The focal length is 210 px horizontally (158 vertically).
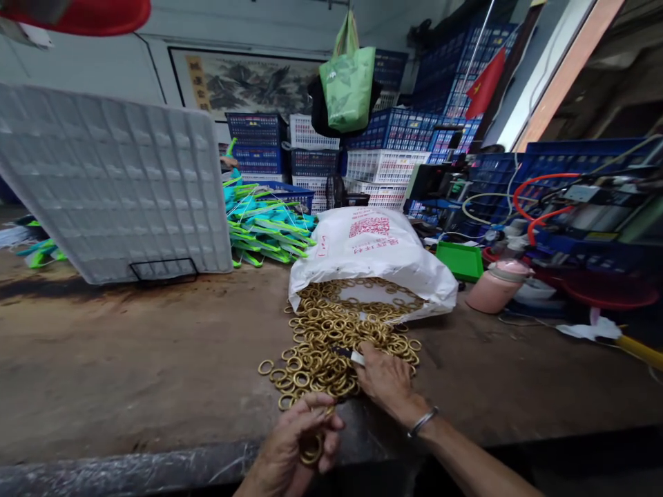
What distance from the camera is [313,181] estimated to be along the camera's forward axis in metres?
2.828

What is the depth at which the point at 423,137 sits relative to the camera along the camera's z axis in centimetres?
216.0

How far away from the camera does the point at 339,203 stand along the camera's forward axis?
56.27 inches

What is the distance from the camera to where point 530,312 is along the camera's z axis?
0.595m

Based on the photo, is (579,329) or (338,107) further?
(338,107)

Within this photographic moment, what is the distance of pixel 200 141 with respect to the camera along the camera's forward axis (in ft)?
1.459

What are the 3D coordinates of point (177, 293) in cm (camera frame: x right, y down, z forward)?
(-43.7, 17.0, 58.2)

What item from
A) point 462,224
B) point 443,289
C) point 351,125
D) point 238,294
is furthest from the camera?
point 462,224

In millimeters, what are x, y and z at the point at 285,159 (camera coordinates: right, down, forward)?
(-640, -1632, 2906)

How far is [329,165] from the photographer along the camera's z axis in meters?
2.659

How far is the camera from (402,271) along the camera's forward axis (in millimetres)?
494

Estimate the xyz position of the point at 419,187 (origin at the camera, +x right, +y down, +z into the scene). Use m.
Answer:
(0.351, -0.326, 0.887)

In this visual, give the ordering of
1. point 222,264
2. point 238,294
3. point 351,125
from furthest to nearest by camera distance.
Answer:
point 351,125 > point 222,264 > point 238,294

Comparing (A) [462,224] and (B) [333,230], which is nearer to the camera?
(B) [333,230]

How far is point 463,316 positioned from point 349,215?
58.1cm

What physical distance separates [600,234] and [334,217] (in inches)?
28.01

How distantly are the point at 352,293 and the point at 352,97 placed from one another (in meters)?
0.835

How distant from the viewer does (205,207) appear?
54.5 centimetres

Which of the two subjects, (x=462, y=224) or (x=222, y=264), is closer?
(x=222, y=264)

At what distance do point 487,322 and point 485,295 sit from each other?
94 mm

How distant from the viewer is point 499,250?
2.176 ft

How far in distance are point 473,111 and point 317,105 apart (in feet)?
2.326

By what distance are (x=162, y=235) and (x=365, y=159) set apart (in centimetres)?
236.6
